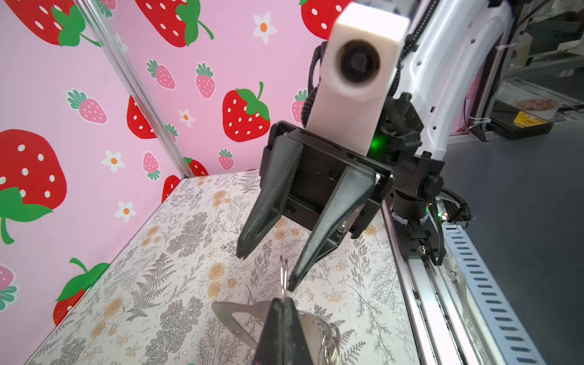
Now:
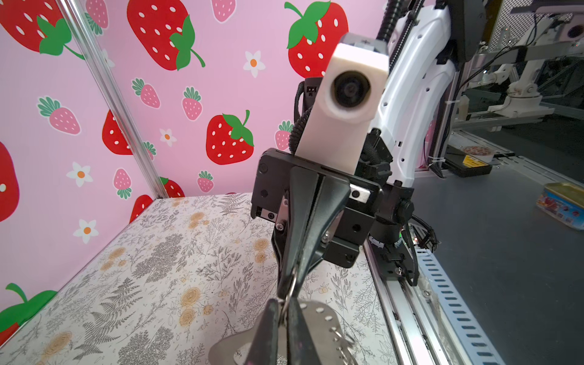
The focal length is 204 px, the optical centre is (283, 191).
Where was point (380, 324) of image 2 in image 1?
[398, 302]
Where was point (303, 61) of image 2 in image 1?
[318, 18]
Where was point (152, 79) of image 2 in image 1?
[164, 59]
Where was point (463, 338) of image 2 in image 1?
[490, 321]
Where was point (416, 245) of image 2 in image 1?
[445, 220]
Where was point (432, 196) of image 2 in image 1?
[470, 164]
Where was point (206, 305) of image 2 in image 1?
[230, 279]
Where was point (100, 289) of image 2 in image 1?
[142, 262]
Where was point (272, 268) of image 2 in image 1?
[290, 245]
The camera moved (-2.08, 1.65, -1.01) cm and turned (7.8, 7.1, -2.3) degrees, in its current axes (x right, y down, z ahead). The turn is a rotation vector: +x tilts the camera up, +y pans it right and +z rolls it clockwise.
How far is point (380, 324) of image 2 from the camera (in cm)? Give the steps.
Same point in image 1: (398, 302)
Lens distortion: small, but non-square pixels can throw off triangulation
Depth by eye ≈ 33.5 cm
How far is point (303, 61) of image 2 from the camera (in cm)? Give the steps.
Same point in image 1: (318, 18)
Lens distortion: small, but non-square pixels can throw off triangulation
Depth by eye ≈ 58.1 cm
